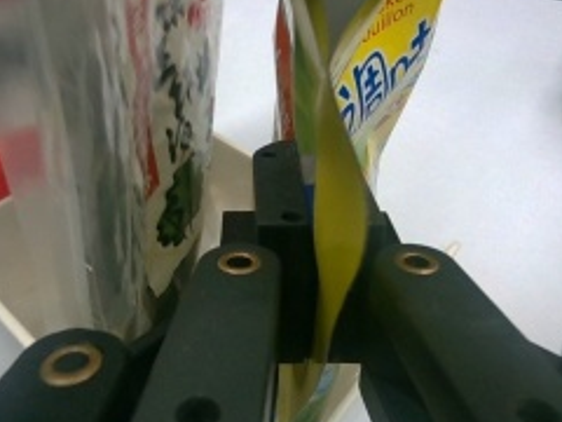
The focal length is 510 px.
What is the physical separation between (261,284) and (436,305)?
24 millimetres

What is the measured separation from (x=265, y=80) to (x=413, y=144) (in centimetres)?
13.4

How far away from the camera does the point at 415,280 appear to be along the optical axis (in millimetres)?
75

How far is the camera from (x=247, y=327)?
0.065 metres

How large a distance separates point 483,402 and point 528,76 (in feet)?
1.520

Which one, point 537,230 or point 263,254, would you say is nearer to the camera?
point 263,254

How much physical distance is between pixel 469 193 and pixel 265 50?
0.754ft

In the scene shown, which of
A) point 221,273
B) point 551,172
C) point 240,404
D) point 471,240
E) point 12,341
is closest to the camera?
point 240,404

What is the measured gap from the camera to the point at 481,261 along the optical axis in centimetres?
28.6

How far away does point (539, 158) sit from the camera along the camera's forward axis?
0.362 meters

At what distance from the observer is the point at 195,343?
0.062 m

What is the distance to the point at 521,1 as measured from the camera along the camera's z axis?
1.907 feet

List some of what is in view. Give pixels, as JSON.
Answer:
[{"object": "bag", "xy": [108, 101]}, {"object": "pouch", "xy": [357, 101]}]

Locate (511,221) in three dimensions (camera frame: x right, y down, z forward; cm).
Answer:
(14.0, 0.6, 31.1)

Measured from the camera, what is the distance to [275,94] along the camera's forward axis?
0.402 m

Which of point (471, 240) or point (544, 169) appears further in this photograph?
point (544, 169)

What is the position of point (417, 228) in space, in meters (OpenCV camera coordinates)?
(0.081, 0.010, 0.303)

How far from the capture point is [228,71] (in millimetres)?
426
